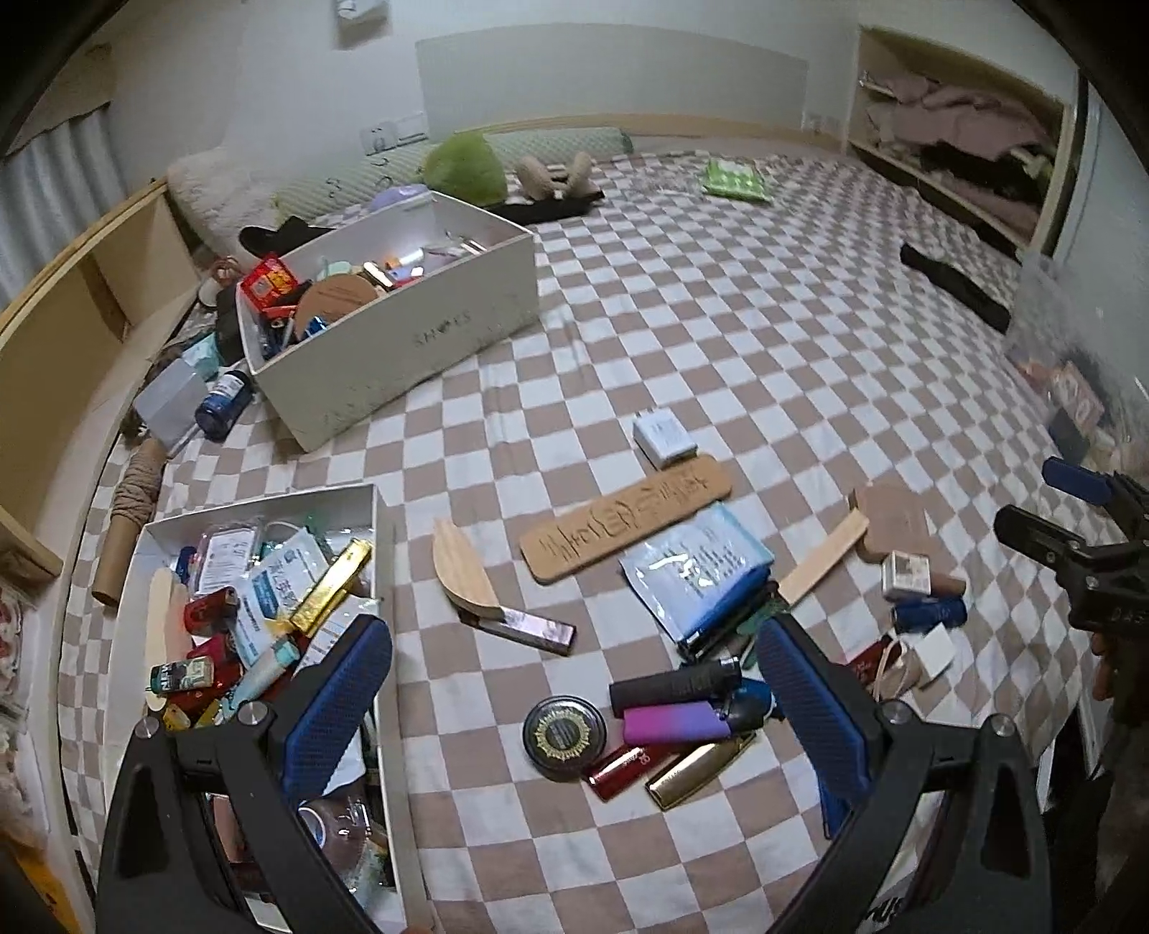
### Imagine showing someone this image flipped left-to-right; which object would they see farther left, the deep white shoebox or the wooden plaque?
the wooden plaque

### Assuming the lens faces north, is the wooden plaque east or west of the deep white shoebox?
east

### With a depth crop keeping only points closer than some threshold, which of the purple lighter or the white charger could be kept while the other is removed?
the purple lighter

